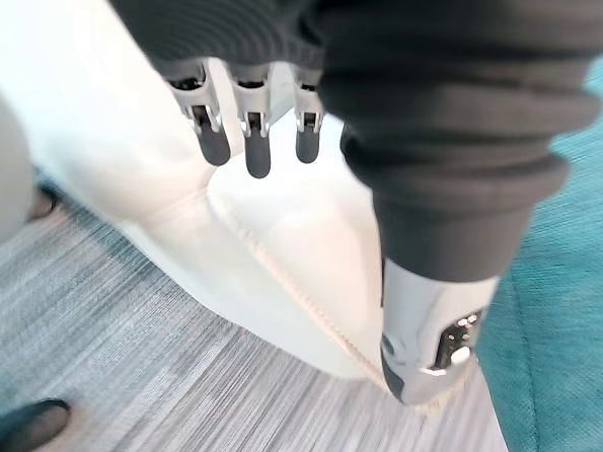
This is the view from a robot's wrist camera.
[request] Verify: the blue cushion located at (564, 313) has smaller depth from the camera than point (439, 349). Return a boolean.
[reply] false
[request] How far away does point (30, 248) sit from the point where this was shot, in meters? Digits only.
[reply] 0.504
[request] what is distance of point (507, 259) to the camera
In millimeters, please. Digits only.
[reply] 60
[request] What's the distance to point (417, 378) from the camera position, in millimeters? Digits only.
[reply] 81
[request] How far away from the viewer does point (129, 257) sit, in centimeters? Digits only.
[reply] 57.8
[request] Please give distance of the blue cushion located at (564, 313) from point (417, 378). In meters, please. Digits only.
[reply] 0.125
